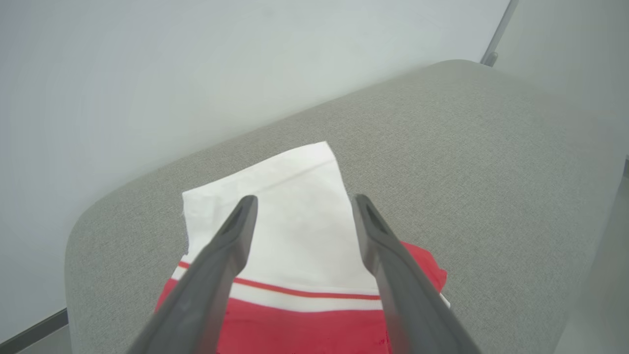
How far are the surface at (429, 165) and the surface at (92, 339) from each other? About 415 mm.
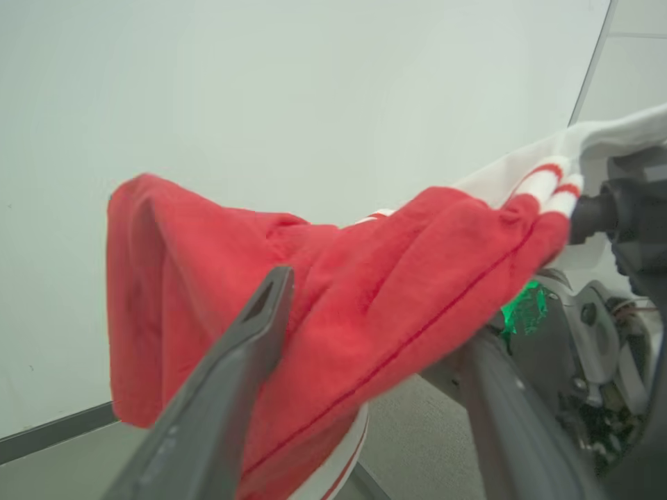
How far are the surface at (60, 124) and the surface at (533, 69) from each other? About 1062 mm.
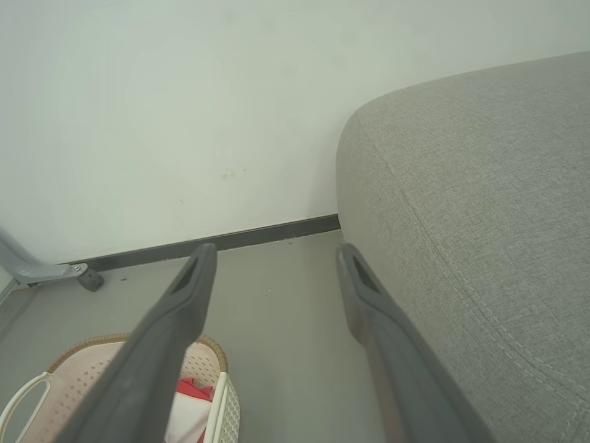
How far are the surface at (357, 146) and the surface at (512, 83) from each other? About 194 mm.
